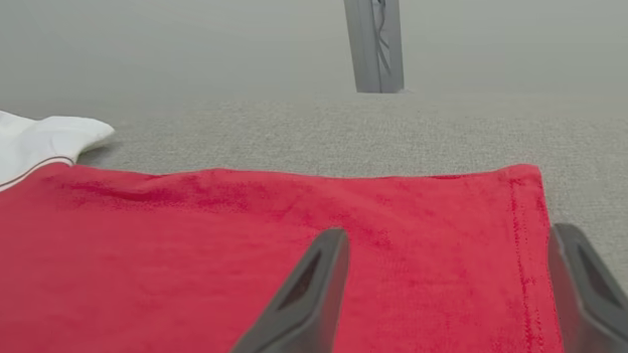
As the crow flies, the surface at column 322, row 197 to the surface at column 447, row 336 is 10.2 centimetres.
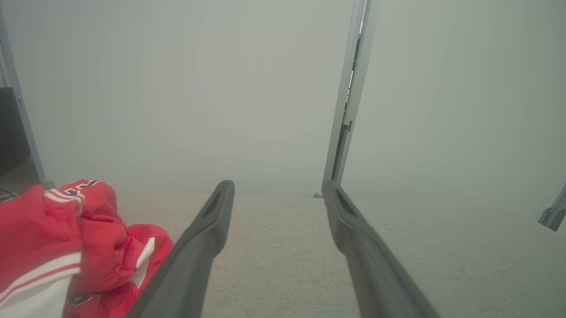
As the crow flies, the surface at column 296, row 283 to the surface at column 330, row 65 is 58.8 centimetres.
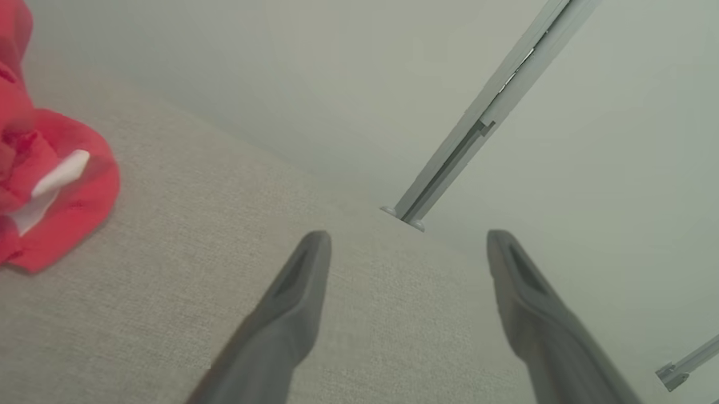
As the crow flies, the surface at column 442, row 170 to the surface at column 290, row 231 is 48.4 centimetres.
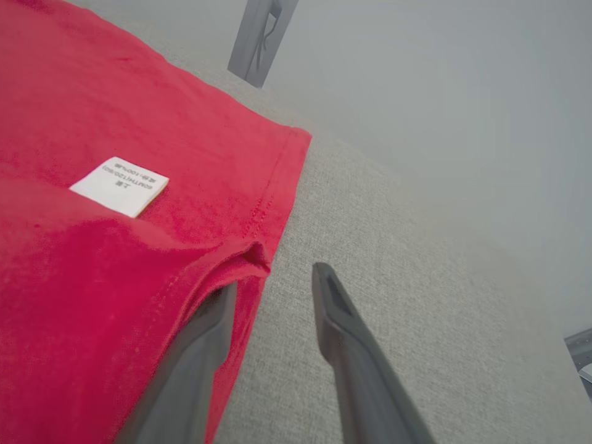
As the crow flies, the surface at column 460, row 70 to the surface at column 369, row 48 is 13.6 centimetres.
